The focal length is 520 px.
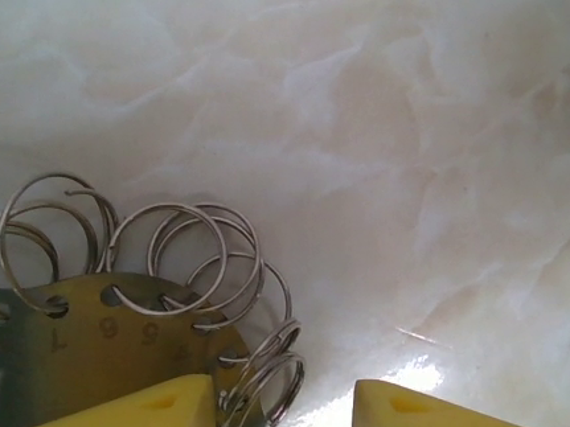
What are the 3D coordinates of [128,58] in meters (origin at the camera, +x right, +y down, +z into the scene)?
(-0.031, -0.031, 0.103)

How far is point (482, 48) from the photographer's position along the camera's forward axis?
12.8 centimetres

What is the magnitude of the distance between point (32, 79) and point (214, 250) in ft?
0.16

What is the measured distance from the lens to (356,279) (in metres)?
0.12

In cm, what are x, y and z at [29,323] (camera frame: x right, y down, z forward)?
(-4.5, 1.9, 9.2)

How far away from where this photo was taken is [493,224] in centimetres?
13.0

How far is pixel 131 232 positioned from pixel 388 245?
2.27 inches

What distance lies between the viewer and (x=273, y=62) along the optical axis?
0.11 m

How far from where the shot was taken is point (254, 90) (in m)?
0.11

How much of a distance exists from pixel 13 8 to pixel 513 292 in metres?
0.13

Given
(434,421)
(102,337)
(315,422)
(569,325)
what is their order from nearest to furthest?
(434,421) < (102,337) < (315,422) < (569,325)

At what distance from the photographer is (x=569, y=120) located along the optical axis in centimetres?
13.7

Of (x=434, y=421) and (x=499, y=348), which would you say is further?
(x=499, y=348)

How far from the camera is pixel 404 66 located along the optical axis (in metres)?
0.12

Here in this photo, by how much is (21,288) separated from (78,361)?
0.055 feet

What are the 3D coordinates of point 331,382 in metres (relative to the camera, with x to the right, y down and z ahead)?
(0.011, 0.038, 0.118)

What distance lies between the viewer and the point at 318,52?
11.5cm

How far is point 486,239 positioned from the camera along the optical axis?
0.13 meters

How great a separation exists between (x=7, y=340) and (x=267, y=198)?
56mm

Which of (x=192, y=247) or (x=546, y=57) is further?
(x=546, y=57)

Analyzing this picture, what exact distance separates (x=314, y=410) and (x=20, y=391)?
0.06 metres

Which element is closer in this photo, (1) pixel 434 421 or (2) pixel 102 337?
(1) pixel 434 421

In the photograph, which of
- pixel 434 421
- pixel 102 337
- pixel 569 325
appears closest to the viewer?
pixel 434 421
